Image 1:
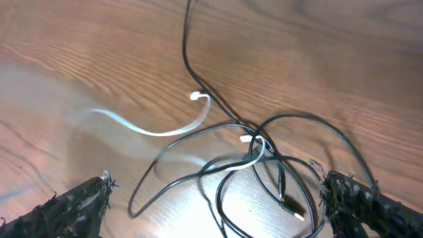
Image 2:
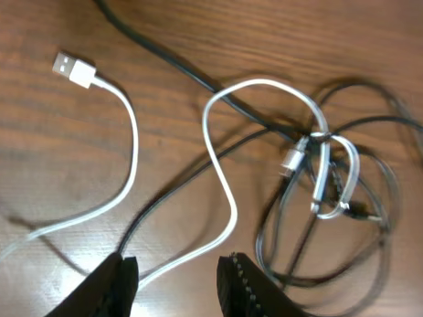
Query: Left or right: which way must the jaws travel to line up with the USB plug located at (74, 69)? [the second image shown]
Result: To bring the tool in line with the USB plug located at (74, 69), nudge it left.
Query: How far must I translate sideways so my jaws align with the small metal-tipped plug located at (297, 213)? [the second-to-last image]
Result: Relative to the jaws, the side-to-side position of the small metal-tipped plug located at (297, 213) is 119 millimetres right.
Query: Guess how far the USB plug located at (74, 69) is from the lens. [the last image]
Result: From where the picture was taken, the USB plug located at (74, 69) is about 196 millimetres away.
